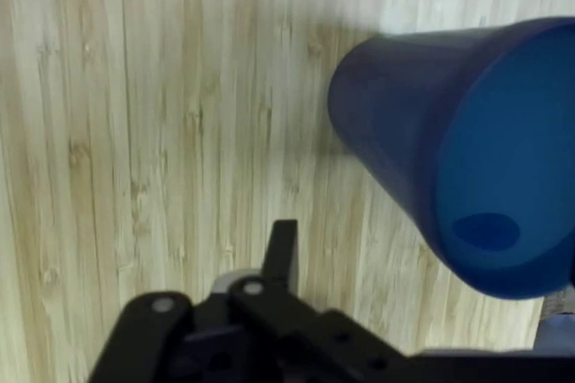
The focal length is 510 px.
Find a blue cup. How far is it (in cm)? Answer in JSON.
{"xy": [528, 175], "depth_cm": 18.5}
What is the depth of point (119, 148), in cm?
22.4
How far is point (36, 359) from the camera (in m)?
0.24
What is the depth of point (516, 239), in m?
0.19
